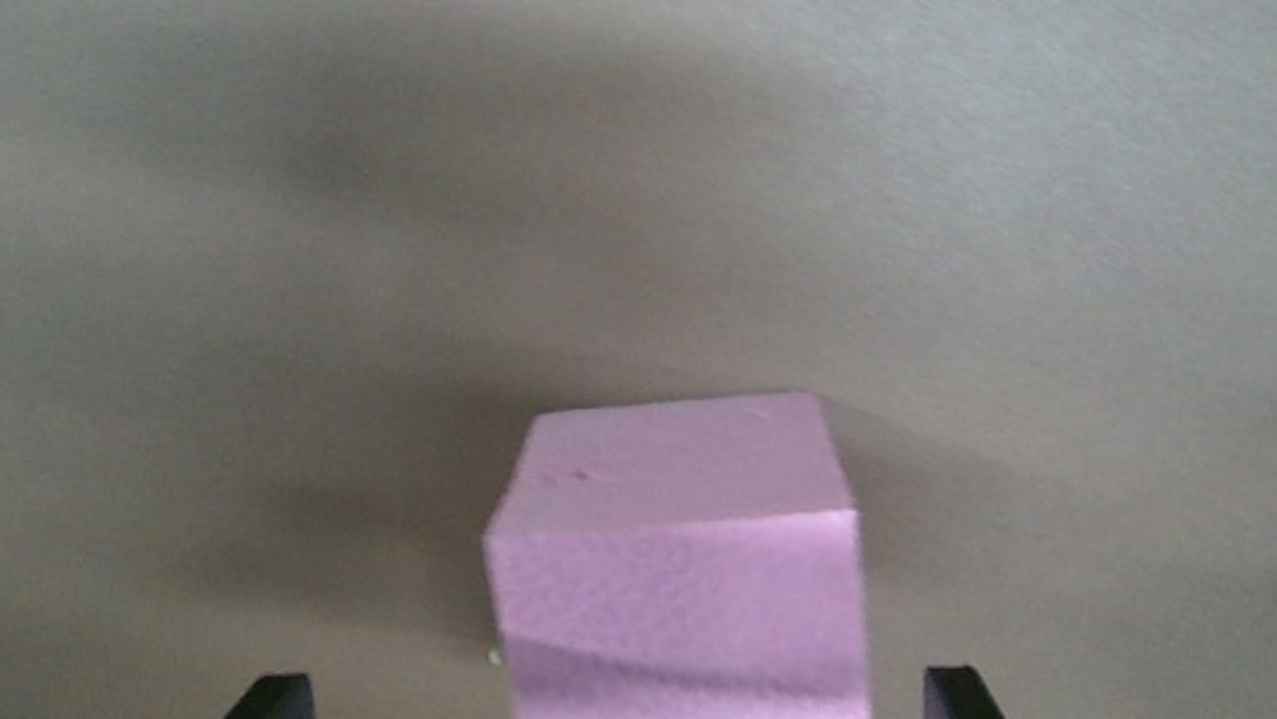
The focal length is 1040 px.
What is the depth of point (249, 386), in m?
0.225
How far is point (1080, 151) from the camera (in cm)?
21.2
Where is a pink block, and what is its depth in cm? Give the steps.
Pixel: (674, 562)
Edge pixels: (502, 637), (861, 609)
Span in the image = sqrt((861 - 502)**2 + (637 - 609)**2) = 360 px
Real span ~ 6.0 cm
Depth = focal length * real span / span in the image = 1040 * 6.0 / 360 = 17.3 cm
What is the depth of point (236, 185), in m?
0.216
